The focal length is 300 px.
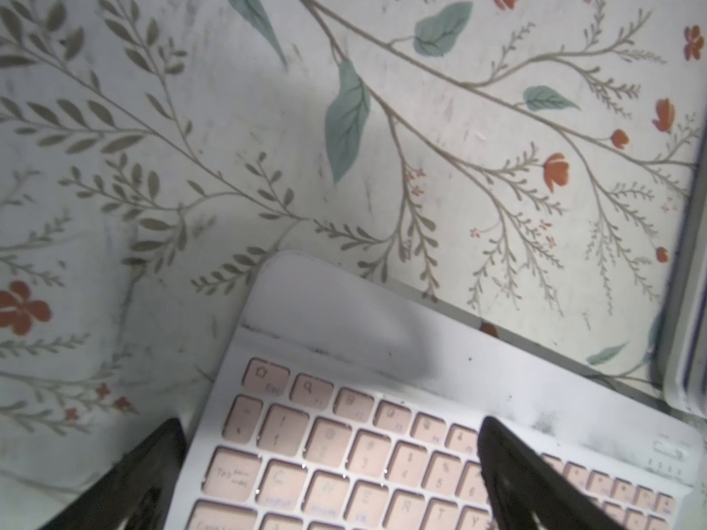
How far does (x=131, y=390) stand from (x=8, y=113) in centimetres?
8.1

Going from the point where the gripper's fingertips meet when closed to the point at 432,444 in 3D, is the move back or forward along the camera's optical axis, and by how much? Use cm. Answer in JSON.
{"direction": "forward", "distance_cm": 2.6}

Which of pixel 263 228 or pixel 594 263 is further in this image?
pixel 594 263

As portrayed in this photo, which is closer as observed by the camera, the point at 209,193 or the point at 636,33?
the point at 209,193

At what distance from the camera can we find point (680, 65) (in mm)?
163

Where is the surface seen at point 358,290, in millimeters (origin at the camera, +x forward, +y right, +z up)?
(109, 1, -9)

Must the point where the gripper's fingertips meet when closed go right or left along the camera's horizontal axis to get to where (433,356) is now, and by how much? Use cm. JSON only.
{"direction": "right", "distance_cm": 3.9}

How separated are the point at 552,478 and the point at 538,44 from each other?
0.15 metres

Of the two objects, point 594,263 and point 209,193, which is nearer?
point 209,193

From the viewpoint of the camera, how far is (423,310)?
0.387 ft

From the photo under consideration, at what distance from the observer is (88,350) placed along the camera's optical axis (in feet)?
0.27

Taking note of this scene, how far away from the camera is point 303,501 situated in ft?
0.34

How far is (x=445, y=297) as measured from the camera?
12.4cm

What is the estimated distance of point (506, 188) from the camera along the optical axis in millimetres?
131

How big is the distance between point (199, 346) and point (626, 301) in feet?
0.64

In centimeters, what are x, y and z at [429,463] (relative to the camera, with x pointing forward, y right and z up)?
(12.1, 2.9, -7.4)

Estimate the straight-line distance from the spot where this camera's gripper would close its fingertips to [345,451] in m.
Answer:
0.02

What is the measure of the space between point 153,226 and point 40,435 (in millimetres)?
66

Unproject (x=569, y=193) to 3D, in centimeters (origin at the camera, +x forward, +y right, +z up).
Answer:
(14.3, 9.7, 3.0)

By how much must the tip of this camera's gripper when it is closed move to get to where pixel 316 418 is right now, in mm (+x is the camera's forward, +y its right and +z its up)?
(10, -6, -1)

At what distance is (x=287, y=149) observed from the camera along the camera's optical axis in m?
0.10

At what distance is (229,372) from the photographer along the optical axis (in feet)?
0.31

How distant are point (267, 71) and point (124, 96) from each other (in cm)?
4.4

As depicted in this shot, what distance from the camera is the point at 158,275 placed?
88 millimetres

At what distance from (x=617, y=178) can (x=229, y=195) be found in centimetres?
17.6
